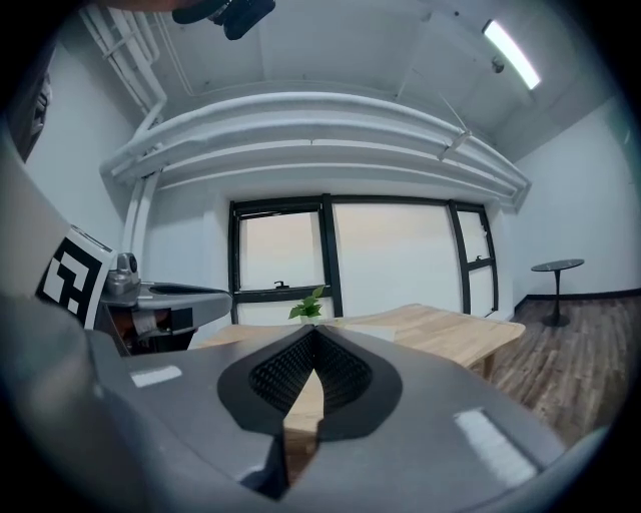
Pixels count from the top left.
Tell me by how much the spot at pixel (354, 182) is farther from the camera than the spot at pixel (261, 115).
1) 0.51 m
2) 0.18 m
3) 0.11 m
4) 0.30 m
1) 0.51 m
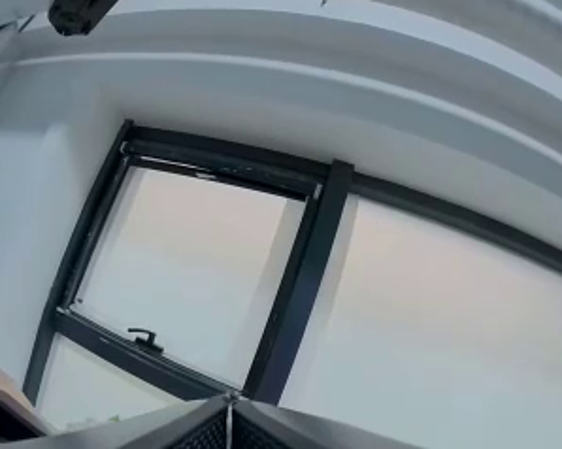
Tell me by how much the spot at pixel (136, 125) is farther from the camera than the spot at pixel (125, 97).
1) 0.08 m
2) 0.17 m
2) 0.17 m
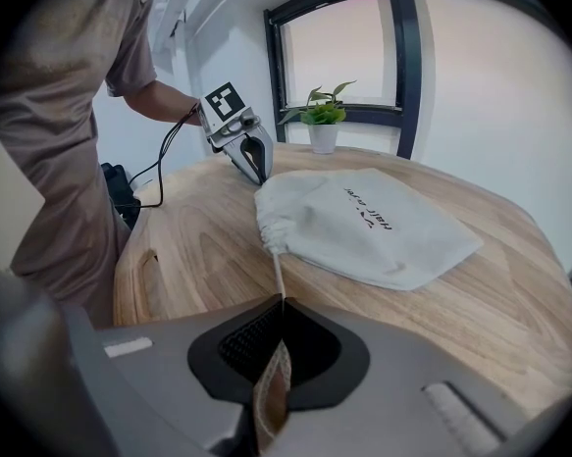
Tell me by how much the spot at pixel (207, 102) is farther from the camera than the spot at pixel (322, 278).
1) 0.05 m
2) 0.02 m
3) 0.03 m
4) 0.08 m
1) 0.05 m
